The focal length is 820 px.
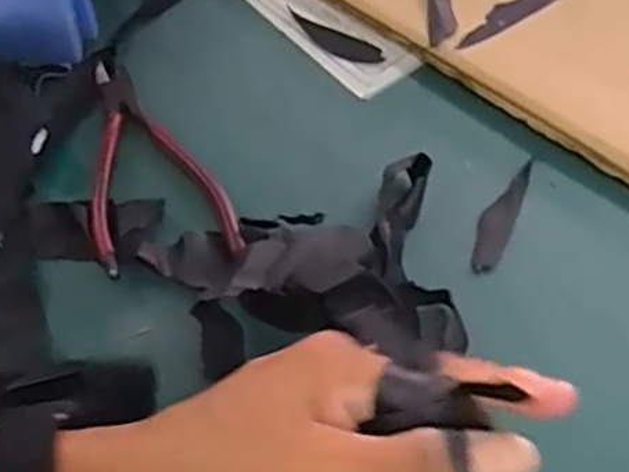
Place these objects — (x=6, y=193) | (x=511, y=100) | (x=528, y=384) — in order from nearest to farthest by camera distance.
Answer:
(x=528, y=384) → (x=6, y=193) → (x=511, y=100)

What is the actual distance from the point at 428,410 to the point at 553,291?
0.638 feet

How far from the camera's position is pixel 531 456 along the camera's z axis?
0.247 metres

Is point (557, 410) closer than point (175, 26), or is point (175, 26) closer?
point (557, 410)

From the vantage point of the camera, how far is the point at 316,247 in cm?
39.0

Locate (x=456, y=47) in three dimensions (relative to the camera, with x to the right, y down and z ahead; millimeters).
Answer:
(82, -112, 504)

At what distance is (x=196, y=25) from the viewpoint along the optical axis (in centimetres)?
53.8

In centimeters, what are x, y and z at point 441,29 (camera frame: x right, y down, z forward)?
(7.4, -12.4, 50.8)

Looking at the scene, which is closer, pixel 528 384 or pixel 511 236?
pixel 528 384

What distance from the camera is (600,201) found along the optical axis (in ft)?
1.531

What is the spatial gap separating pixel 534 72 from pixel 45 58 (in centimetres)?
29.3

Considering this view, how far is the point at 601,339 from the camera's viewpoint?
42.4 centimetres

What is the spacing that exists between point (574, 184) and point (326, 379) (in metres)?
0.260

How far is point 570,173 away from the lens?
0.475 m

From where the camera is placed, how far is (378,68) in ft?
1.675

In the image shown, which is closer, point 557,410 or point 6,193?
point 557,410

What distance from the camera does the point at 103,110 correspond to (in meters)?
0.483

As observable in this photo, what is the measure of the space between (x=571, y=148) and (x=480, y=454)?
273 millimetres

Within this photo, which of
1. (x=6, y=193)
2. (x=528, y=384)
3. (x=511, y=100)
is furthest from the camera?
(x=511, y=100)

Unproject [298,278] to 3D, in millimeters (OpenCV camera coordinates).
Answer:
(-8, 20, 379)

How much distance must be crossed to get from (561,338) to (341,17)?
0.787ft

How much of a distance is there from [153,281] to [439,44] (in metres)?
0.225

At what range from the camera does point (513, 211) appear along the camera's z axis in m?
0.460
